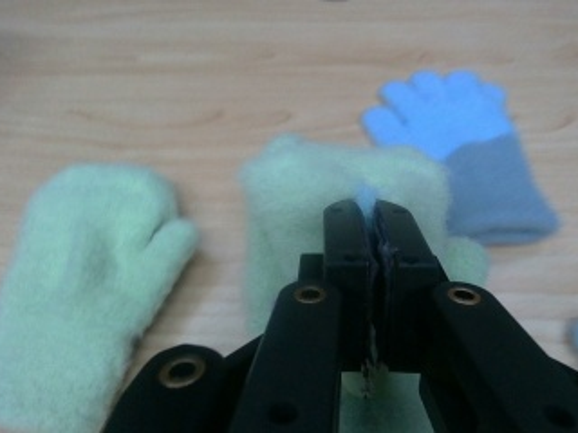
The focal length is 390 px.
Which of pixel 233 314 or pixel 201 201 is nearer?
pixel 233 314

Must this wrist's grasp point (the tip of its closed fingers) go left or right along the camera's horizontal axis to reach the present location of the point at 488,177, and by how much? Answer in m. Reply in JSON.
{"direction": "right", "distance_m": 0.075}

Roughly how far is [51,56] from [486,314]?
1.104 ft

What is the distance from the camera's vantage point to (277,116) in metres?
0.238

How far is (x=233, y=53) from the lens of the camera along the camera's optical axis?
282 mm

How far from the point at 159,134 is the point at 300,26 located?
0.140m

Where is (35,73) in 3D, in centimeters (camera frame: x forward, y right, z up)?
(28.6, -17.4, 9.9)

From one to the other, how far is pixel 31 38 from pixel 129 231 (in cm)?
23.8

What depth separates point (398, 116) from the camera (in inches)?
8.65

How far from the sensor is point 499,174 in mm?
178

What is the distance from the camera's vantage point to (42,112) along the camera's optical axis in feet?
0.849

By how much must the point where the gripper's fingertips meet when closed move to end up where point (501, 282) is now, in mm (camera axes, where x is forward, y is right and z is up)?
(52, 73, -22)

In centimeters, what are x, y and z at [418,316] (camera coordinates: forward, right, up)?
(7.3, 2.5, -1.9)

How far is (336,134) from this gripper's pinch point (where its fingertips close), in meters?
0.126

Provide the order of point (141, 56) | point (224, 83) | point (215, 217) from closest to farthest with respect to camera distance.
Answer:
point (215, 217), point (224, 83), point (141, 56)

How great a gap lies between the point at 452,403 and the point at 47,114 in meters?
0.280

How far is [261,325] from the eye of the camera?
165 millimetres

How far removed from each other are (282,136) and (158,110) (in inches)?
3.25

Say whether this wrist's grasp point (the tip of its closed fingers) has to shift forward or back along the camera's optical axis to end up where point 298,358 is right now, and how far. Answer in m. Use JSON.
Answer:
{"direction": "back", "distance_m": 0.057}

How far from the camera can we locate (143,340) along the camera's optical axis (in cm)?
16.6

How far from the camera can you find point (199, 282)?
0.179 m

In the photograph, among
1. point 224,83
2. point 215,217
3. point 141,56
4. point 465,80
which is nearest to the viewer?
point 215,217

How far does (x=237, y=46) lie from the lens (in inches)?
11.27

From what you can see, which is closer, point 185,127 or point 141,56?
point 185,127

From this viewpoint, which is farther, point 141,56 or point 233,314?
point 141,56

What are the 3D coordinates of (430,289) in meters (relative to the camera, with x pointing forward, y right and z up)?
(0.070, 0.026, -0.013)

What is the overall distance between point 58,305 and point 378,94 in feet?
0.657
